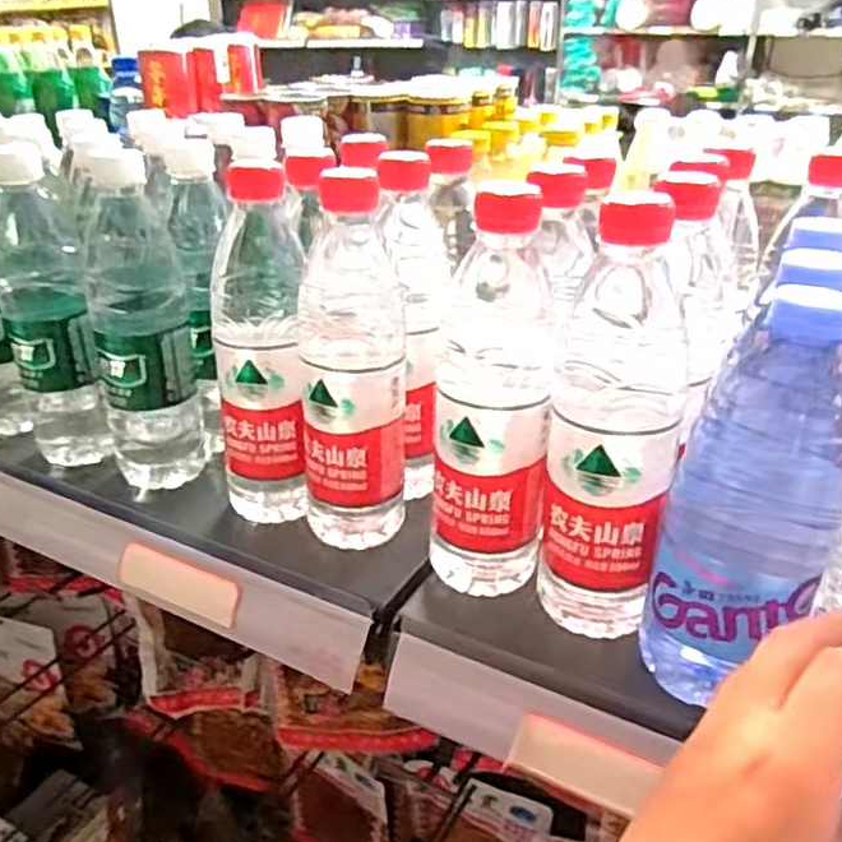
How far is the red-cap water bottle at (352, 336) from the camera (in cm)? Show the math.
Edges: (352, 169), (352, 550)
Physical span ~ 22.6 cm
Span in pixels = 550 - 169 = 381 px
Focal length ~ 780 px
Depth = focal length * physical span / span in pixels = 780 * 22.6 / 381 = 46.3 cm
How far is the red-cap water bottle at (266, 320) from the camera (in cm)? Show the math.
Edges: (259, 160), (261, 525)
Physical span ~ 22.8 cm
Span in pixels = sqrt((261 - 259)**2 + (525 - 160)**2) = 365 px
Depth = focal length * physical span / span in pixels = 780 * 22.8 / 365 = 48.7 cm
